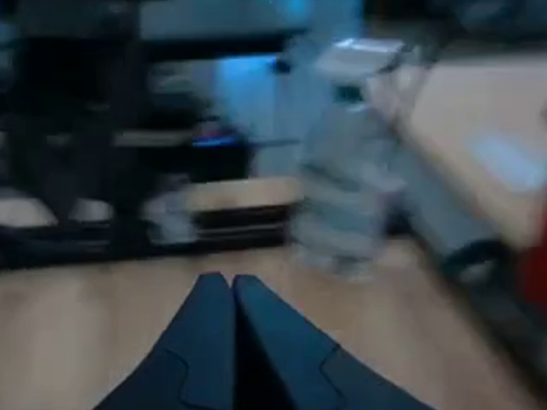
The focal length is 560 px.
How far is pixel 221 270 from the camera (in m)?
0.701

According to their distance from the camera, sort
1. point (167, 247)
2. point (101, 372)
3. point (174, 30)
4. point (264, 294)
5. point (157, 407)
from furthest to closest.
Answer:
1. point (174, 30)
2. point (167, 247)
3. point (101, 372)
4. point (264, 294)
5. point (157, 407)

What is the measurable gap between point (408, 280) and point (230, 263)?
212 mm

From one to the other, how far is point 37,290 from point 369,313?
38.5 centimetres

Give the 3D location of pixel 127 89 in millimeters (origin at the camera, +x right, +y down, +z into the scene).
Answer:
(-92, -73, 347)

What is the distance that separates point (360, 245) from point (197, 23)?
685 mm

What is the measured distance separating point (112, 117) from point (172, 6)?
1017 mm

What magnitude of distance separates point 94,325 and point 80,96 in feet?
1.131

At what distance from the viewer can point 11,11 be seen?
33.2cm

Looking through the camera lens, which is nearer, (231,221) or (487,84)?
(231,221)

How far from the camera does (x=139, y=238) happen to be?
0.710m

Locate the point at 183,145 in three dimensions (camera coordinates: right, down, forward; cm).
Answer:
(-6.2, -4.1, 38.5)

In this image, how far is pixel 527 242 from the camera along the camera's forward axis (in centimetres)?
72.2

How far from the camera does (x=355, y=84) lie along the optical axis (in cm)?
58.5

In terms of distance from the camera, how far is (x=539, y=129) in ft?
3.322

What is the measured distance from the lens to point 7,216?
0.747 metres

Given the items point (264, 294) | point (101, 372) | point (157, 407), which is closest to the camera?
point (157, 407)

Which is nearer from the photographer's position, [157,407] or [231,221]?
[157,407]

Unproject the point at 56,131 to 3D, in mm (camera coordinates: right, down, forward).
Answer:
(-132, -45, 327)

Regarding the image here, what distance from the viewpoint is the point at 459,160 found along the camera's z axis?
903mm

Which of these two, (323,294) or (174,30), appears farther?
(174,30)

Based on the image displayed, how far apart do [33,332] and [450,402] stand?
1.388ft

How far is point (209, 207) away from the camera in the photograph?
2.596 ft
